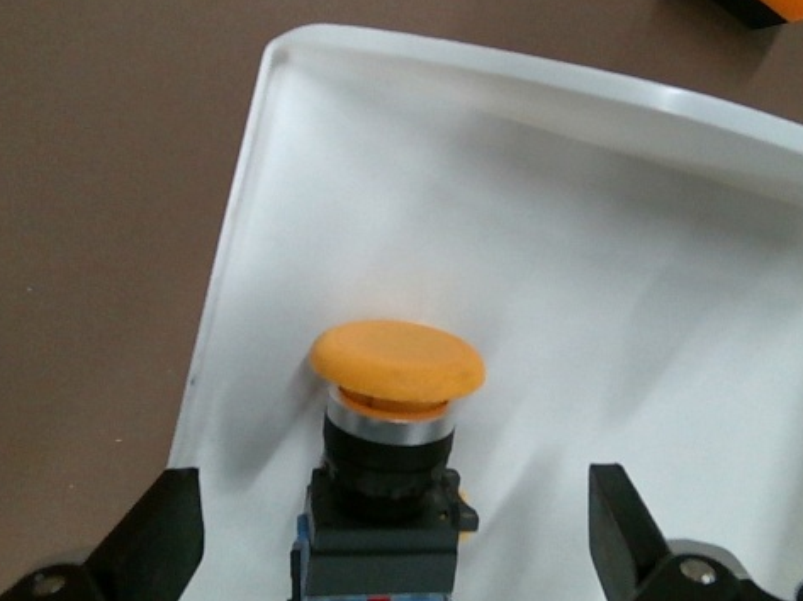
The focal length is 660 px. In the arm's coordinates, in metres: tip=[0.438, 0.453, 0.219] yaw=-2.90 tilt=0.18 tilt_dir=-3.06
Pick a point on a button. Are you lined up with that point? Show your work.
Button: at (399, 362)
Going straight down, the gripper lands at: (395, 477)
Error right in the picture: about 0.000 m
Error up in the picture: about 0.036 m
Picture right, in the arm's axes = (cos(yaw), sin(yaw)) = (cos(-2.90), sin(-2.90)) = (-0.971, -0.239)
Picture up, in the arm's axes = (-sin(yaw), cos(yaw)) = (0.239, -0.971)
Move = error right * picture right + error up * picture up = 0.000 * (-0.971, -0.239) + 0.036 * (0.239, -0.971) = (0.009, -0.035) m
New position = tip + move = (0.438, 0.453) + (0.009, -0.035) = (0.447, 0.418) m
Length of the move = sqrt(0.009^2 + (-0.035)^2) = 0.036 m
Lined up (within 0.02 m)? 0.036 >= 0.02, so no
